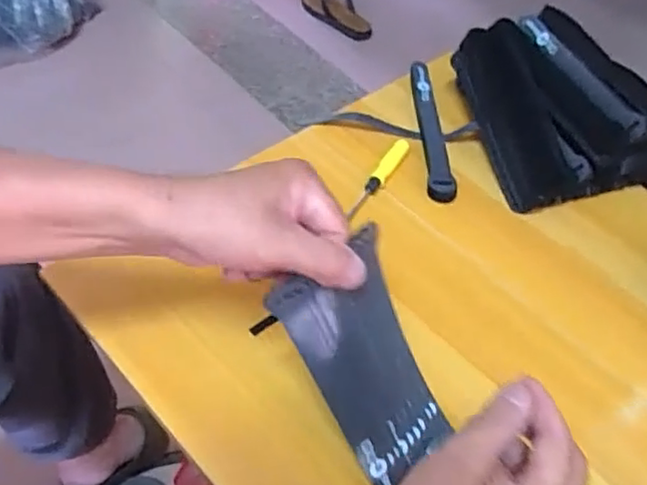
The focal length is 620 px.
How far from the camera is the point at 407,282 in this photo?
0.552 meters

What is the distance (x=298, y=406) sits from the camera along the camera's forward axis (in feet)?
1.501

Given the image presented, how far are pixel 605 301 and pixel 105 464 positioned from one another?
648mm

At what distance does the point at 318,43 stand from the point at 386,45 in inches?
8.45

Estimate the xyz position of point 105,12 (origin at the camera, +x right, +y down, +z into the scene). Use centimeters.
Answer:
(-56.4, -59.2, 162.9)

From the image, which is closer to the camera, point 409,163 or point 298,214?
point 298,214

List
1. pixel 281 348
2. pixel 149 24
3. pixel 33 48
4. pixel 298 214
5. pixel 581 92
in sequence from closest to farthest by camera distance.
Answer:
pixel 298 214, pixel 281 348, pixel 581 92, pixel 33 48, pixel 149 24

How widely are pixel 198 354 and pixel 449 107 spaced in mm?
405

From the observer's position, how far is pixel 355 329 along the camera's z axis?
0.403 m

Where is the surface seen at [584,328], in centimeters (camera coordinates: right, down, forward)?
(22.9, 7.6, 54.0)

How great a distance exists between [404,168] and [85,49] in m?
1.179

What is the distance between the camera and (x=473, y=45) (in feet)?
2.171

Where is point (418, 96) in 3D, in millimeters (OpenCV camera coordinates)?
(103, -157, 682)

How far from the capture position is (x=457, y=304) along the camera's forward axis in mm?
551

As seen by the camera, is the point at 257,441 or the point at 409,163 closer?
the point at 257,441

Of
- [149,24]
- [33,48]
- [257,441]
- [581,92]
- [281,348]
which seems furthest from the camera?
[149,24]

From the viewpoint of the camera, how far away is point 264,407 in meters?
0.455

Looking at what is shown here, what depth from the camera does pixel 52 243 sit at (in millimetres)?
344

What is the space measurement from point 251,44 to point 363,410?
4.433ft

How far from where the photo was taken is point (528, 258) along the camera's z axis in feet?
1.915

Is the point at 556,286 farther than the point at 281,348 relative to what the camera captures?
Yes

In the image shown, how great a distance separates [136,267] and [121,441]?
1.331 ft

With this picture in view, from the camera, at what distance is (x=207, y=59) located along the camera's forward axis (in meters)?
1.562
